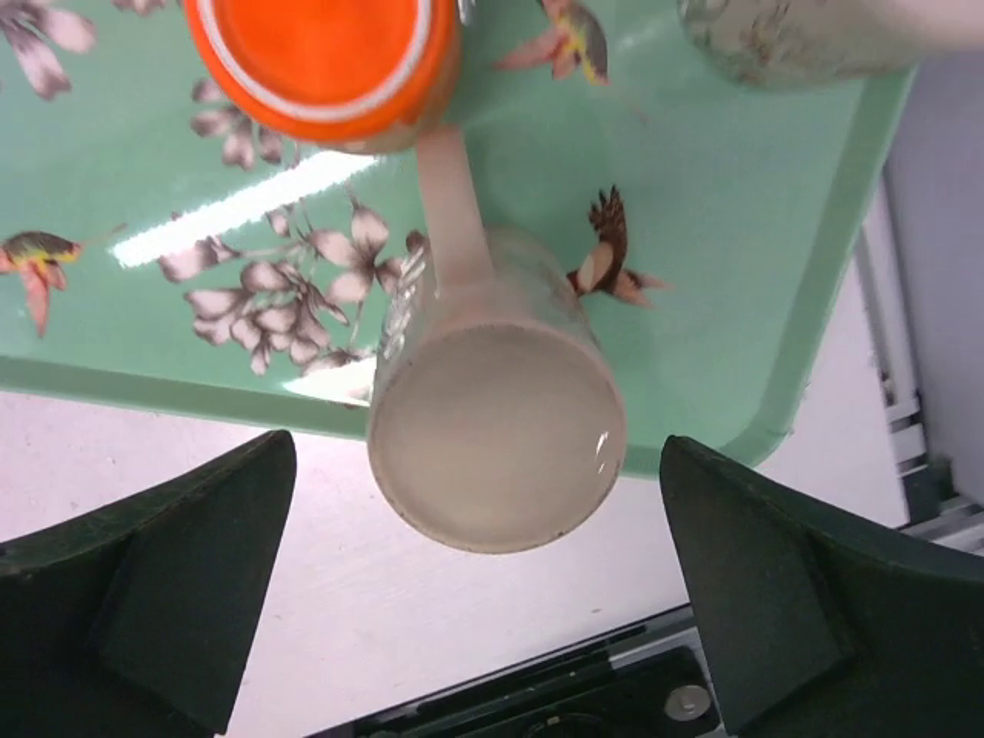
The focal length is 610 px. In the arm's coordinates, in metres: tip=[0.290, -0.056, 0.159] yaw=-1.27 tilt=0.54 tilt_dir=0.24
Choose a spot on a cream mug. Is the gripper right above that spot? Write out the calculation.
Cream mug: pixel (500, 437)
Going straight down, the gripper lands at: (475, 408)
Gap right in the picture ≈ 0.007 m
Gap up in the picture ≈ -0.008 m
Picture right, in the arm's axes = (cos(yaw), sin(yaw)) = (cos(-1.27), sin(-1.27)) = (0.296, -0.955)
Picture up, in the arm's axes = (-sin(yaw), cos(yaw)) = (0.955, 0.296)
Move = gap right × picture right + gap up × picture up = 0.007 × (0.296, -0.955) + (-0.008) × (0.955, 0.296) = (-0.006, -0.009) m
Goal = tip + move = (0.290, -0.056) + (-0.006, -0.009) = (0.284, -0.065) m
Distance to move = √((-0.006)² + (-0.009)²) = 0.011 m
Lined up (within 0.02 m)? 0.011 < 0.02, so yes
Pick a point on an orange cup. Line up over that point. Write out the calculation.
Orange cup: pixel (349, 76)
Going straight down, the gripper lands at: (475, 408)
Gap right in the picture ≈ -0.039 m
Gap up in the picture ≈ 0.092 m
Picture right, in the arm's axes = (cos(yaw), sin(yaw)) = (cos(-1.27), sin(-1.27)) = (0.296, -0.955)
Picture up, in the arm's axes = (-sin(yaw), cos(yaw)) = (0.955, 0.296)
Move = gap right × picture right + gap up × picture up = -0.039 × (0.296, -0.955) + 0.092 × (0.955, 0.296) = (0.076, 0.064) m
Goal = tip + move = (0.290, -0.056) + (0.076, 0.064) = (0.366, 0.008) m
Distance to move = √(0.076² + 0.064²) = 0.099 m
Lined up before moving (within 0.02 m)? 0.099 ≥ 0.02, so no
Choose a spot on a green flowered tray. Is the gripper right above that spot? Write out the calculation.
Green flowered tray: pixel (200, 265)
Going straight down, the gripper lands at: (475, 408)
Gap right in the picture ≈ -0.129 m
Gap up in the picture ≈ 0.019 m
Picture right, in the arm's axes = (cos(yaw), sin(yaw)) = (cos(-1.27), sin(-1.27)) = (0.296, -0.955)
Picture up, in the arm's axes = (-sin(yaw), cos(yaw)) = (0.955, 0.296)
Move = gap right × picture right + gap up × picture up = -0.129 × (0.296, -0.955) + 0.019 × (0.955, 0.296) = (-0.020, 0.129) m
Goal = tip + move = (0.290, -0.056) + (-0.020, 0.129) = (0.270, 0.073) m
Distance to move = √((-0.020)² + 0.129²) = 0.131 m
Lined up (within 0.02 m)? 0.131 ≥ 0.02, so no
